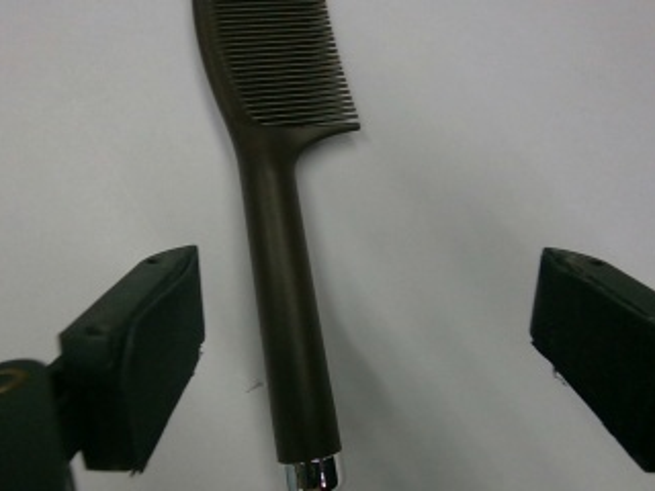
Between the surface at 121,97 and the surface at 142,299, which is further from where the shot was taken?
The surface at 121,97.

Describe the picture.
A dark brown comb with a long handle lies on a plain pale surface between two black gripper fingers.

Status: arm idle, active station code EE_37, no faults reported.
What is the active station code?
The active station code is EE_37.

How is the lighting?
The lighting is soft and somewhat dim, with faint shadows on the pale surface.

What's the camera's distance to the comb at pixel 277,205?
5.6 inches.

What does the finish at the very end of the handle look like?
It is shiny and silver, like polished metal.

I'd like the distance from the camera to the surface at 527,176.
6.5 inches.

